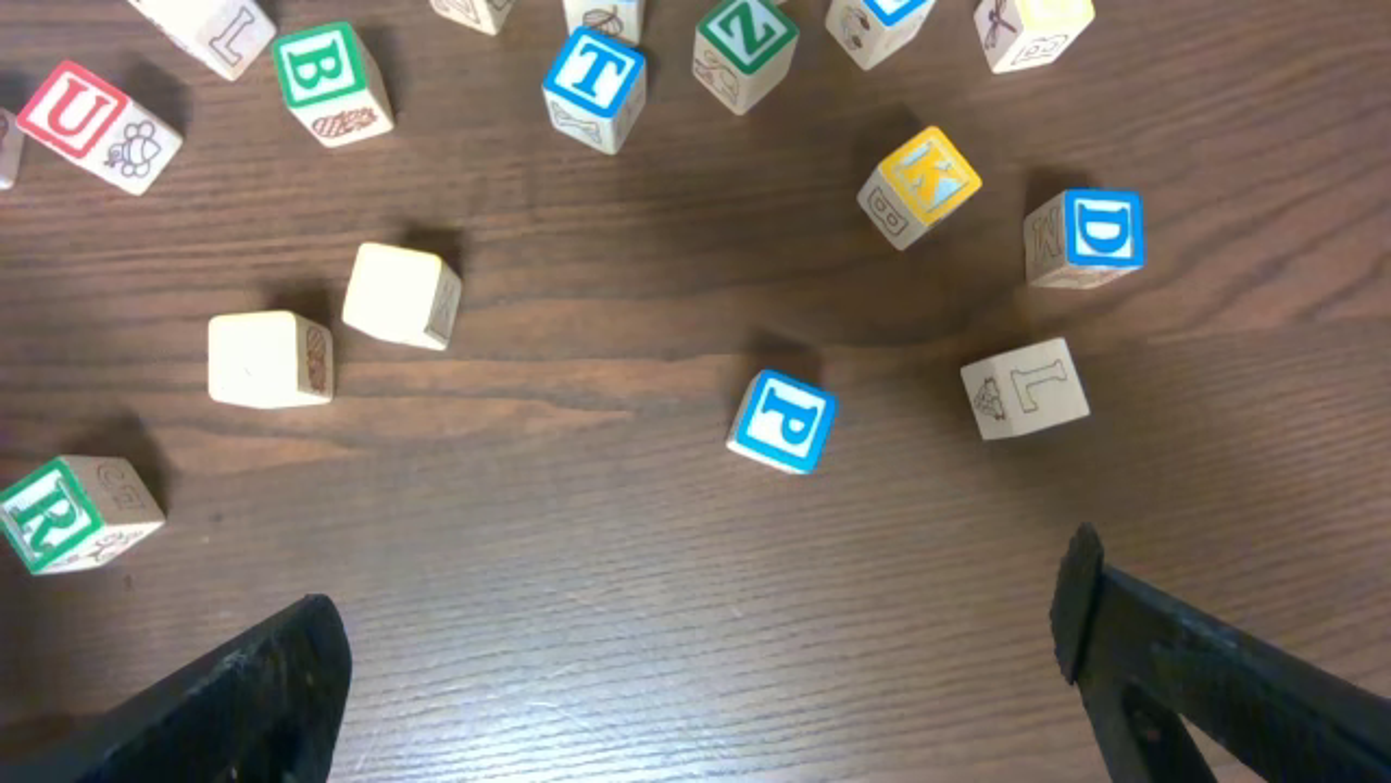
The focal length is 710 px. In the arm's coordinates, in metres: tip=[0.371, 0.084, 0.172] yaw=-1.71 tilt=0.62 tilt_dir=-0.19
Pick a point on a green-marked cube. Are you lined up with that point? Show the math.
Green-marked cube: at (327, 66)
Spot straight below the gripper: (670, 567)
Error right in the picture ≈ -0.130 m
Error up in the picture ≈ 0.182 m
Picture right, in the arm's axes = (cos(yaw), sin(yaw)) = (cos(-1.71), sin(-1.71)) = (-0.139, -0.990)
Picture up, in the arm's axes = (-sin(yaw), cos(yaw)) = (0.990, -0.139)
Move = error right × picture right + error up × picture up = -0.130 × (-0.139, -0.990) + 0.182 × (0.990, -0.139) = (0.198, 0.103) m
Goal = tip + move = (0.371, 0.084) + (0.198, 0.103) = (0.569, 0.187) m
Distance to move = √(0.198² + 0.103²) = 0.223 m
Lined up (within 0.02 m)? 0.223 ≥ 0.02, so no
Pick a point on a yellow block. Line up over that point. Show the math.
Yellow block: at (935, 181)
Spot straight below the gripper: (670, 567)
Error right in the picture ≈ 0.099 m
Error up in the picture ≈ 0.145 m
Picture right, in the arm's axes = (cos(yaw), sin(yaw)) = (cos(-1.71), sin(-1.71)) = (-0.139, -0.990)
Picture up, in the arm's axes = (-sin(yaw), cos(yaw)) = (0.990, -0.139)
Move = error right × picture right + error up × picture up = 0.099 × (-0.139, -0.990) + 0.145 × (0.990, -0.139) = (0.130, -0.118) m
Goal = tip + move = (0.371, 0.084) + (0.130, -0.118) = (0.501, -0.034) m
Distance to move = √(0.130² + (-0.118)²) = 0.176 m
Lined up to begin with (within 0.02 m)? 0.176 ≥ 0.02, so no
